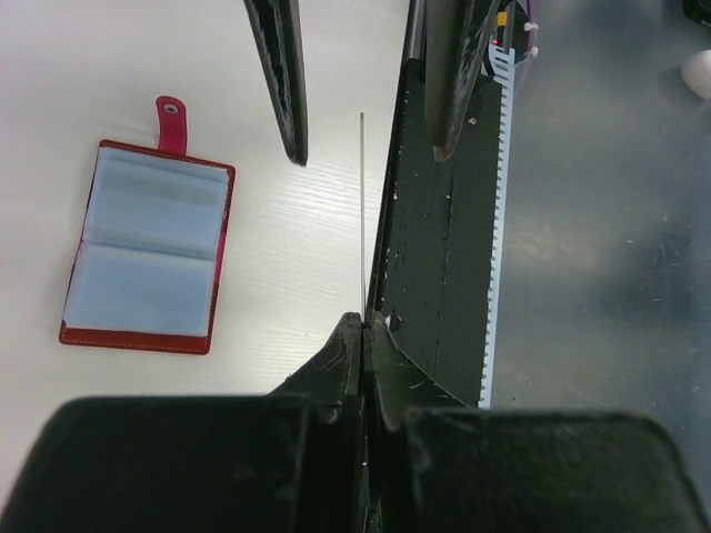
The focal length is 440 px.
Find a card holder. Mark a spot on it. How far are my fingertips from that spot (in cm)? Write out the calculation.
Where the fingertips would meet: pixel (363, 323), depth ~ 14.9 cm
Card holder: pixel (144, 282), depth ~ 33.0 cm
Ahead = object depth - fingertip depth = 33.0 - 14.9 = 18.1 cm
Right of the fingertips ~ -16.6 cm
Down from the fingertips ~ -0.7 cm
Total distance = sqrt(ahead**2 + right**2 + down**2) = sqrt(18.1**2 + (-16.6)**2 + (-0.7)**2) = 24.6 cm
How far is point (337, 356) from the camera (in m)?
0.101
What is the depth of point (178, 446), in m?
0.032
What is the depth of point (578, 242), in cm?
49.3
